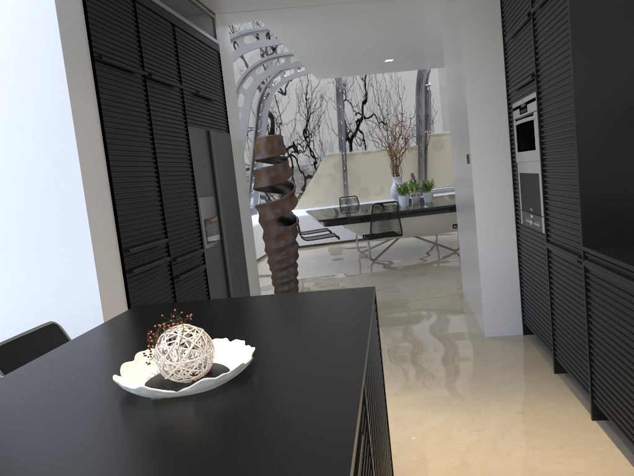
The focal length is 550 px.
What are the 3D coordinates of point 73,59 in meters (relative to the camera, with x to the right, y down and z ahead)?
(-1.24, -0.91, 2.79)

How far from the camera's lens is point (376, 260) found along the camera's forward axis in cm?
816

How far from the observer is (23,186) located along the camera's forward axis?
2.83m

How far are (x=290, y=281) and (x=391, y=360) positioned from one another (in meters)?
2.57

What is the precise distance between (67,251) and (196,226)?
1404mm

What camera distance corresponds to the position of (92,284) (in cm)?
283

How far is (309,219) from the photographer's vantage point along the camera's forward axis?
10516mm

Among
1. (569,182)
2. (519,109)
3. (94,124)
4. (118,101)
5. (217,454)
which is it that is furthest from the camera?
(519,109)

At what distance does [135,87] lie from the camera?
3.41 m

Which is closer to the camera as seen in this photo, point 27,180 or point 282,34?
point 27,180

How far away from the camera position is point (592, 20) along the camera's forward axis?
96.2 inches

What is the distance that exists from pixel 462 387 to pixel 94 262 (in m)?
2.17

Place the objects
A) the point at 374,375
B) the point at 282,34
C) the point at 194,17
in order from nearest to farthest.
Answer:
the point at 374,375, the point at 194,17, the point at 282,34

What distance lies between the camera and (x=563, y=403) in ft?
9.42

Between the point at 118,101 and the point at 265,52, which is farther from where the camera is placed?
the point at 265,52

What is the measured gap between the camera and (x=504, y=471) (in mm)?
2308

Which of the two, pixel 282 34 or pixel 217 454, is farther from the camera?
pixel 282 34

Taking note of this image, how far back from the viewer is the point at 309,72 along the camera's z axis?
9090mm

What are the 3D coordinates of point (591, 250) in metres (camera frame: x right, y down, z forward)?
(1.23, 0.06, 2.45)

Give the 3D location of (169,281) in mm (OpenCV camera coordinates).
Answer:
(-980, 286, 3645)

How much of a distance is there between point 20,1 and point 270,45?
15.0ft

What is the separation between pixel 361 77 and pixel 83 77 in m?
7.81

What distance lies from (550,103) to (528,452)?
1731mm
